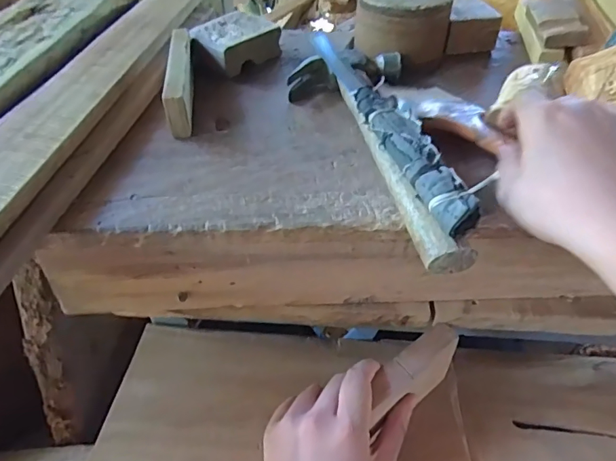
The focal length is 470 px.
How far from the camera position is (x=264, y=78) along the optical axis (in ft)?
1.659

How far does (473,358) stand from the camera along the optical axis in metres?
0.482

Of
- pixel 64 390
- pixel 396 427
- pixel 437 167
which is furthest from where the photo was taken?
pixel 64 390

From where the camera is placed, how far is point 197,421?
40.4 cm

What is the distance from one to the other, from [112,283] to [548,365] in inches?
16.69

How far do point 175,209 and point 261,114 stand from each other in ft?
0.486

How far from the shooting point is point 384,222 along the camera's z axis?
36.2 centimetres

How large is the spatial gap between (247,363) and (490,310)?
0.231 meters

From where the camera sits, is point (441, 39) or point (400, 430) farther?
point (441, 39)

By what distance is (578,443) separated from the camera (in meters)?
0.423

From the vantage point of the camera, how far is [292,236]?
0.365m

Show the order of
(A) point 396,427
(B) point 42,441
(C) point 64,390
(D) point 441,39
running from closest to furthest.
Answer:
(A) point 396,427 → (D) point 441,39 → (C) point 64,390 → (B) point 42,441

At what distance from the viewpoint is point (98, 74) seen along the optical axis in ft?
1.442

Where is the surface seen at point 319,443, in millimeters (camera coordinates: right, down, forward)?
(8, 148, 330)

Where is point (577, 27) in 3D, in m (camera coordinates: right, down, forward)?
(0.286, -0.215, 0.503)

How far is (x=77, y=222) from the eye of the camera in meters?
0.354

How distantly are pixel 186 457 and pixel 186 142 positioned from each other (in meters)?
0.262

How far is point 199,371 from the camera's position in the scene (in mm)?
446

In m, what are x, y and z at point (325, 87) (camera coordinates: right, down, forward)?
(0.019, -0.148, 0.491)

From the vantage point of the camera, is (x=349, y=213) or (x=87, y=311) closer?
(x=349, y=213)

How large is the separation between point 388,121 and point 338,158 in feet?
0.191

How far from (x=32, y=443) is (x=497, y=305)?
1024mm

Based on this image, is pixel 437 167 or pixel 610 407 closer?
pixel 437 167
